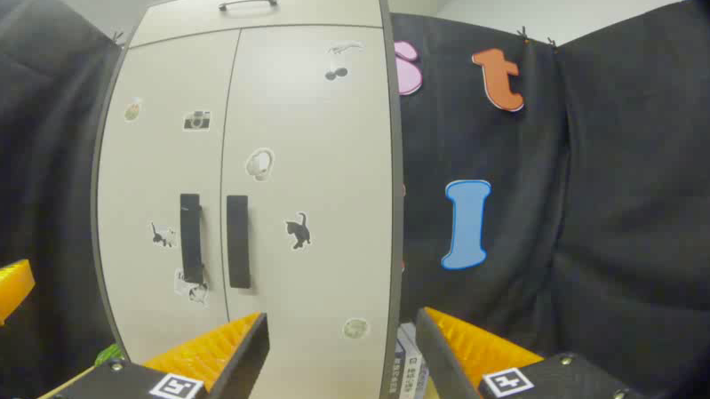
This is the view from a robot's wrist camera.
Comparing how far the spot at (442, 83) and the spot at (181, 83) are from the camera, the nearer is the spot at (181, 83).
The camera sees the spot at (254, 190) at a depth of 39.7 cm.
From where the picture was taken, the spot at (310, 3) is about 41.6 cm away.
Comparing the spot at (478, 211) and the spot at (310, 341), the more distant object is the spot at (478, 211).
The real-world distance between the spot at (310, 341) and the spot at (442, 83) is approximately 88.1 cm.
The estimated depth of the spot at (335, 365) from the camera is 40.6 cm.
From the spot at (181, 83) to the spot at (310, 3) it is 29.4 cm.
